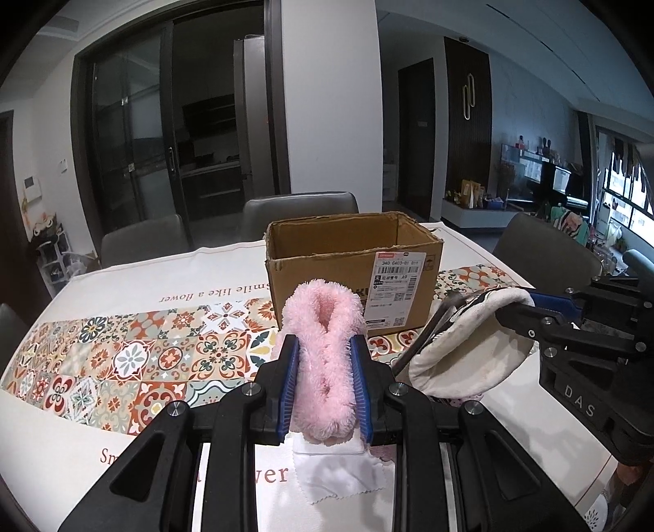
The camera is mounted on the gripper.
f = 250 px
estimated depth of the spot at [303, 293] ... 131 mm
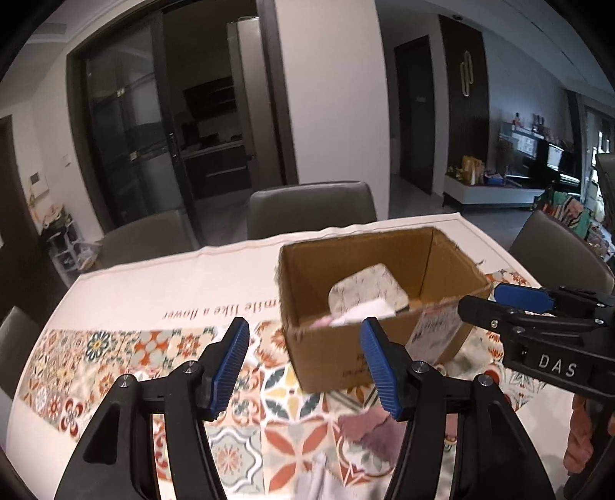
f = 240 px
estimated depth of the spot at [419, 189] ... 2827 mm
